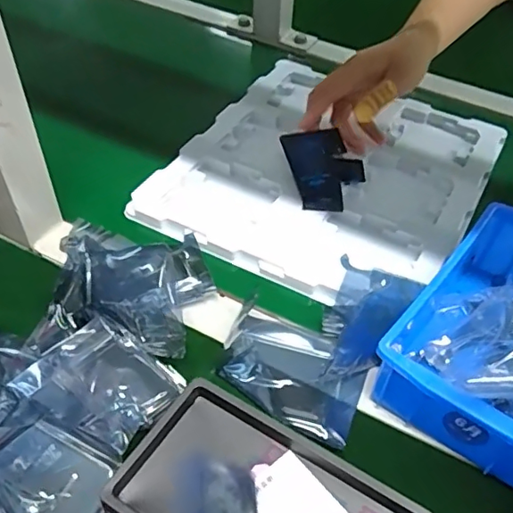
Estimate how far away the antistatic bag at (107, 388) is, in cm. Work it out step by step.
Edge pixels: (53, 345), (146, 427)
True span: about 8.4 cm
Span in the image = sqrt((146 - 53)^2 + (427 - 345)^2) = 124 px
Focal length: about 540 px
Distance = focal length * true span / span in the image = 540 * 8.4 / 124 = 36.6 cm
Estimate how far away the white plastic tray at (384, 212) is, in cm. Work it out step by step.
Edge pixels: (186, 142), (450, 256)
True span: about 28.4 cm
Span in the image = sqrt((450 - 186)^2 + (256 - 142)^2) = 288 px
Distance = focal length * true span / span in the image = 540 * 28.4 / 288 = 53.2 cm
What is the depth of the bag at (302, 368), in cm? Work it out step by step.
Edge pixels: (225, 340), (356, 410)
True span: about 10.8 cm
Span in the image = sqrt((356 - 225)^2 + (410 - 340)^2) = 149 px
Distance = focal length * true span / span in the image = 540 * 10.8 / 149 = 39.1 cm
